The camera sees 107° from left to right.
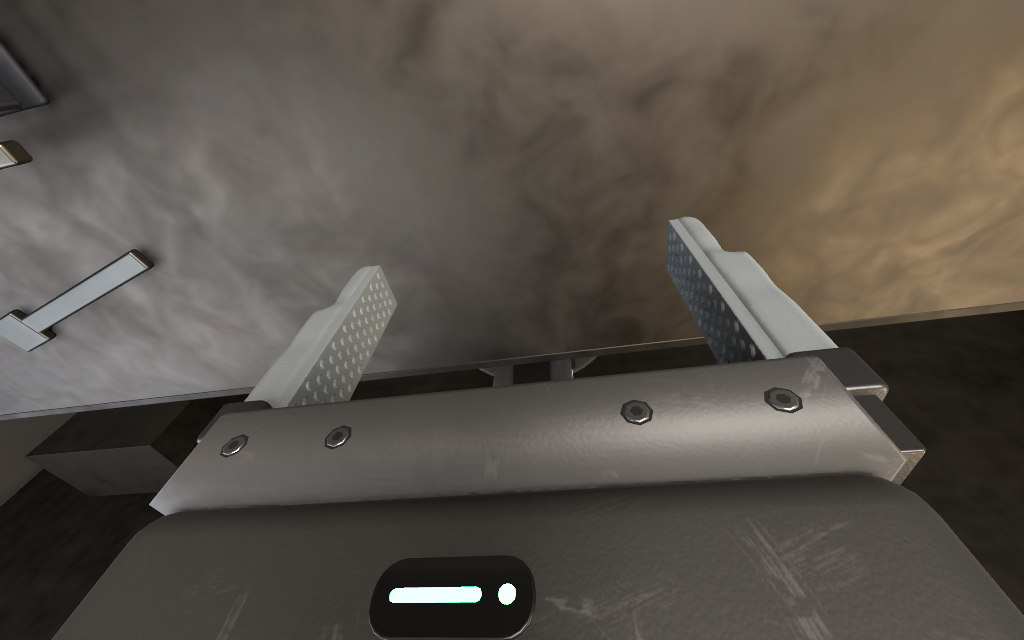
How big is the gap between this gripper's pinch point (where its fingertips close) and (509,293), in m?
0.240

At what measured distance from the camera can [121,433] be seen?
45.94 inches

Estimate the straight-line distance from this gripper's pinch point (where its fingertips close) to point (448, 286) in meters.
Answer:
0.248

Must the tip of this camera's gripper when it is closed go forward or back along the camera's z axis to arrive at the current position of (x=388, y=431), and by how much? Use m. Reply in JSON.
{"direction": "back", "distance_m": 0.086}

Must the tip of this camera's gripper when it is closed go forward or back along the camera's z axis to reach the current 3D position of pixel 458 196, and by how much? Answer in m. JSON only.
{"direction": "forward", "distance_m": 0.181}

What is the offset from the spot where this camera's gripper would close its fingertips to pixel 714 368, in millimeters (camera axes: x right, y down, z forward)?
(30, 30, -89)

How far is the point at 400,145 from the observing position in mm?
309

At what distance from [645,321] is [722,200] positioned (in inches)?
5.37

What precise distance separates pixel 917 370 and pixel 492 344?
1.455m

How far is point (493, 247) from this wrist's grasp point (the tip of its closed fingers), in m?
0.215

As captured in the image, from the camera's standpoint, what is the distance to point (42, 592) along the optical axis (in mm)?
1125

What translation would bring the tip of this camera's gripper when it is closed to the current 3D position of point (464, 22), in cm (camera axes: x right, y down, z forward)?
(-3.6, -18.1, 10.8)

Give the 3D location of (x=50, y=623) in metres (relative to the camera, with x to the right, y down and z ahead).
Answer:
(-1.272, 0.836, 1.047)

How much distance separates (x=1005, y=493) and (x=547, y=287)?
4.156ft

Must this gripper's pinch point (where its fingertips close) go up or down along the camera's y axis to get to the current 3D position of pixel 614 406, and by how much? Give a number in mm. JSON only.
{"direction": "down", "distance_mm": 35}

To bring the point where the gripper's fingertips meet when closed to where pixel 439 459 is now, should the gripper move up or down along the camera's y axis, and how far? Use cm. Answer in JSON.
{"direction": "down", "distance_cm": 4.3}

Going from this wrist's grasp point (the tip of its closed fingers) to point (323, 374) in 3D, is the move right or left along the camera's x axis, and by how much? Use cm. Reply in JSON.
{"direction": "left", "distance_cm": 5.8}

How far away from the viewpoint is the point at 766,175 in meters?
0.310

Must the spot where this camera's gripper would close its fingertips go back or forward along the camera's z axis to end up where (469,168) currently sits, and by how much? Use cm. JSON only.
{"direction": "forward", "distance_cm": 16.6}

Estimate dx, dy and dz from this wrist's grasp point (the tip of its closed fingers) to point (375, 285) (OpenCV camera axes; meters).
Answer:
(-0.056, 0.008, -0.003)
